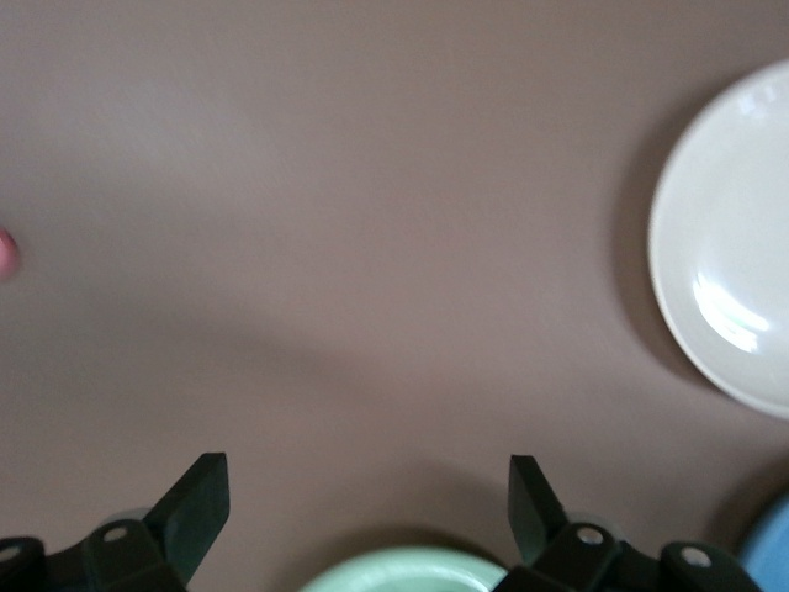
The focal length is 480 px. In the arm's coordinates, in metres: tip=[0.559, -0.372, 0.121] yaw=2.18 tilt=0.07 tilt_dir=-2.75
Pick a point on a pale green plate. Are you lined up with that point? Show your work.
Pale green plate: at (403, 567)
Where the gripper would land: (378, 399)
Offset right in the picture ≈ 0.013 m
Offset up in the picture ≈ -0.100 m
Picture right, in the arm's axes = (cos(yaw), sin(yaw)) = (cos(2.18), sin(2.18)) = (-0.572, 0.820)
Picture up, in the arm's axes = (-sin(yaw), cos(yaw)) = (-0.820, -0.572)
Move = offset right × picture right + offset up × picture up = 0.013 × (-0.572, 0.820) + (-0.100) × (-0.820, -0.572) = (0.075, 0.068) m
New position = tip + move = (0.559, -0.372) + (0.075, 0.068) = (0.634, -0.304) m
Length of the move = √(0.075² + 0.068²) = 0.101 m
Lined up (within 0.02 m)? 0.101 ≥ 0.02, so no
